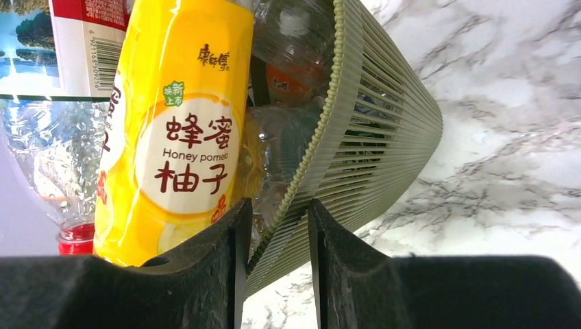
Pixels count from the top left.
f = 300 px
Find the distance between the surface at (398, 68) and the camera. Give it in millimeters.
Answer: about 181 millimeters
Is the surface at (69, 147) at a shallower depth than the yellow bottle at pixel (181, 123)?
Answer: no
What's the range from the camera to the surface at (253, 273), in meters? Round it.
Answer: about 0.14 meters
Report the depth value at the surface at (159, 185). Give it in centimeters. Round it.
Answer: about 13 centimeters
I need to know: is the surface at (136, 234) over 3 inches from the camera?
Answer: yes
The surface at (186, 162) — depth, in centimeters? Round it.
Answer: about 13 centimeters
